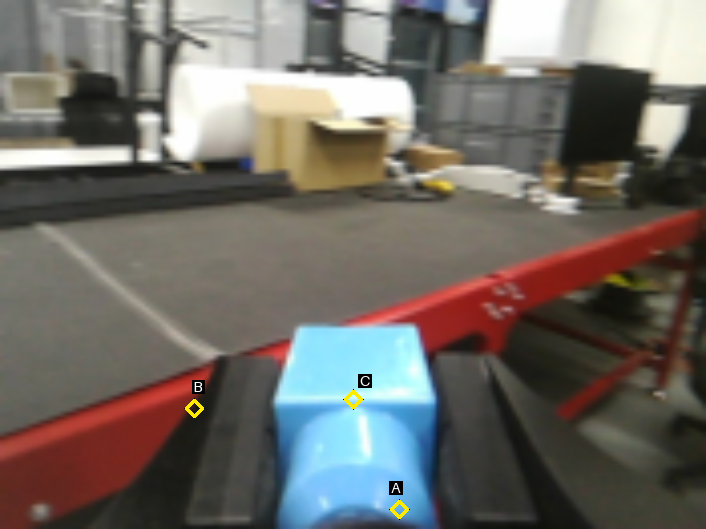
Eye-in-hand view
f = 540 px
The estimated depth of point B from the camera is 0.1 meters.
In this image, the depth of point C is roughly 0.1 meters.
